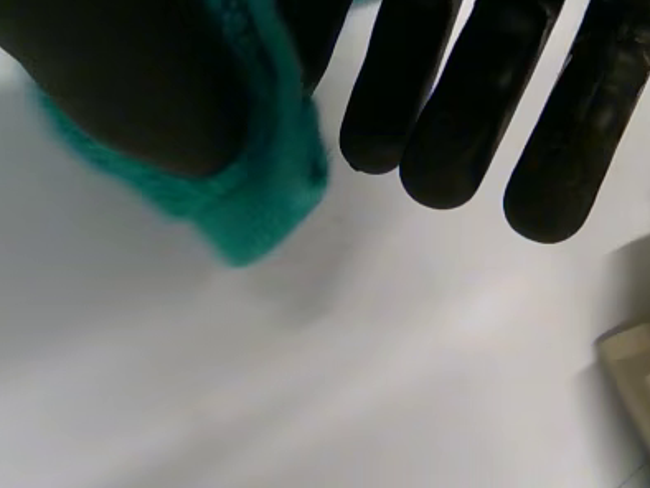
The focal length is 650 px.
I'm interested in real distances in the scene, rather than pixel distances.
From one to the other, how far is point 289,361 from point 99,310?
0.215 ft

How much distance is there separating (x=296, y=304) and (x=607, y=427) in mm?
172

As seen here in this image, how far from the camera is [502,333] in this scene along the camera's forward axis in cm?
27.5

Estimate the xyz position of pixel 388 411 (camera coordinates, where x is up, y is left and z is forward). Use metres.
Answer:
(-0.062, -0.024, 0.243)

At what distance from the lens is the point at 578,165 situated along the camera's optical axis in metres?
0.115

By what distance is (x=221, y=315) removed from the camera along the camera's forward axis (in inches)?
8.47

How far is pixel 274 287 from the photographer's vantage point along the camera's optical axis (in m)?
0.226

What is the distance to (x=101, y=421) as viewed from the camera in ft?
0.634

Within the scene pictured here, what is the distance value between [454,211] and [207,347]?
4.63 inches

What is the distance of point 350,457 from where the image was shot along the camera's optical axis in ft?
0.765

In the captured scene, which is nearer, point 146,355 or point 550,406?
point 146,355

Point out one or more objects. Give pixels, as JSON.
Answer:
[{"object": "towel", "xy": [246, 154]}]

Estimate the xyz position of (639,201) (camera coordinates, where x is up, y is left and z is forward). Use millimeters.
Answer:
(22, -163, 331)

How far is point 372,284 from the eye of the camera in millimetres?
245

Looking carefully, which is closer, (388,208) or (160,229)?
(160,229)

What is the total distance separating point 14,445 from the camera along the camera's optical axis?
182 mm

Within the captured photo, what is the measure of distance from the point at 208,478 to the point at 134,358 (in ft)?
0.147

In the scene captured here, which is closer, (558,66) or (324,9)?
(324,9)
